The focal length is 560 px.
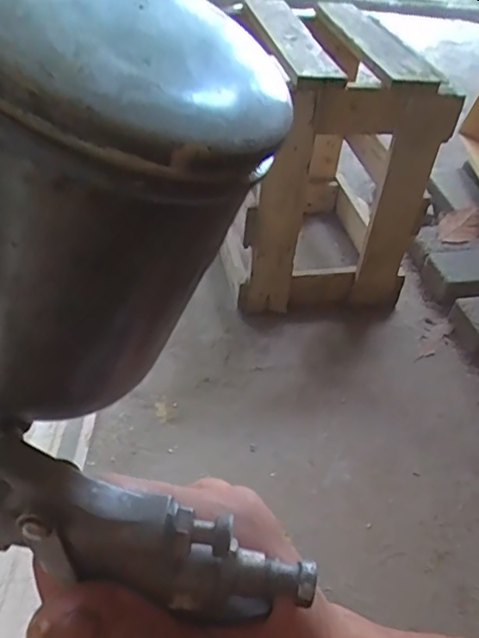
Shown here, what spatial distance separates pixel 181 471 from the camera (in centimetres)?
79.5

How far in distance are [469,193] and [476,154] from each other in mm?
114

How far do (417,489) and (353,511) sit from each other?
0.363 feet

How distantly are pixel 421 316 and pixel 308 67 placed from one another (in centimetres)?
53.2

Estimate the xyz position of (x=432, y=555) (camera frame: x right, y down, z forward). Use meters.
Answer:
(0.255, 0.312, 0.729)

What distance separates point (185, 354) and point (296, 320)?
228mm

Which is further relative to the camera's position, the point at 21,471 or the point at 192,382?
the point at 192,382

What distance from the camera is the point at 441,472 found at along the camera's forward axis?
0.833 metres

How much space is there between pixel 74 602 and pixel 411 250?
1163 millimetres

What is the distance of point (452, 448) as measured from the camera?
86.8 centimetres

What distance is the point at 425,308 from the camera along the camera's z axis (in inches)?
43.98

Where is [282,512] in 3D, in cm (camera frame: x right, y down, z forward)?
(5.8, 26.3, 75.5)

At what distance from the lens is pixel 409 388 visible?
96.0 centimetres

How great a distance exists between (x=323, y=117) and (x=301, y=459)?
0.500 metres

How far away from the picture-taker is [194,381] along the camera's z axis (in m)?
0.930

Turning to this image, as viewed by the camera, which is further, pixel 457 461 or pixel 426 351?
pixel 426 351

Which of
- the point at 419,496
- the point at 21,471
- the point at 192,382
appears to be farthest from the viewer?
the point at 192,382

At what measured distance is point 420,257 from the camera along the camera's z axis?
121.2 centimetres

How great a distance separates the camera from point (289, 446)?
33.59 inches

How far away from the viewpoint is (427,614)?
2.204ft

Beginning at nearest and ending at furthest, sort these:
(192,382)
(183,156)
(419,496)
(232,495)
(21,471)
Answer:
(183,156), (21,471), (232,495), (419,496), (192,382)

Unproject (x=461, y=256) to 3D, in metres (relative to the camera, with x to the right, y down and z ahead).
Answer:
(0.459, -0.130, 1.161)

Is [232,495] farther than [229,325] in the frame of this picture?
No
